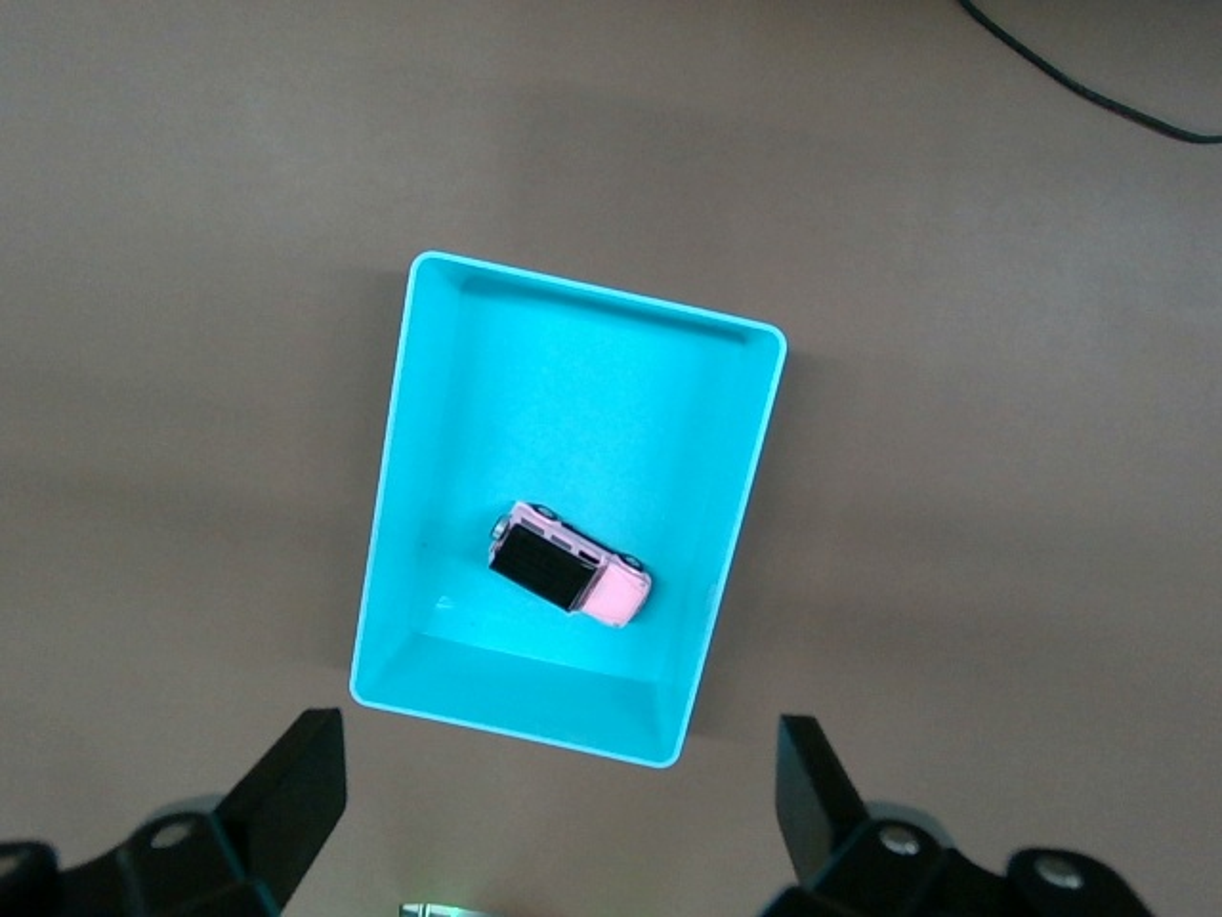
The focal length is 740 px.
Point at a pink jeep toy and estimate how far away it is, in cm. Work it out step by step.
Location: (541, 553)
Edges: (497, 525), (639, 607)
Span in the image = √((639 - 497)² + (607 - 525)²) = 164 px
Physical span ≈ 12.4 cm
Depth = focal length × physical span / span in the image = 740 × 12.4 / 164 = 56.0 cm
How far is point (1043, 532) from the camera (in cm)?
56.0
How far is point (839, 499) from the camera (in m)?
0.561
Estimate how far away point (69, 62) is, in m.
0.519
